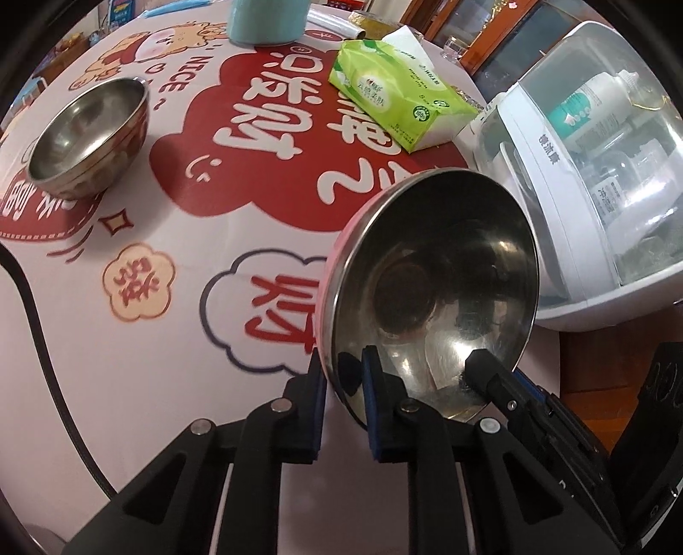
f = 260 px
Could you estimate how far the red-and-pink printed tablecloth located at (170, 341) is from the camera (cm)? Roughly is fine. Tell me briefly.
The depth of the red-and-pink printed tablecloth located at (170, 341) is 12 centimeters.

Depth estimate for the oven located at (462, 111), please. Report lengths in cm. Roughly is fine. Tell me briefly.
No oven in view, so I can't say.

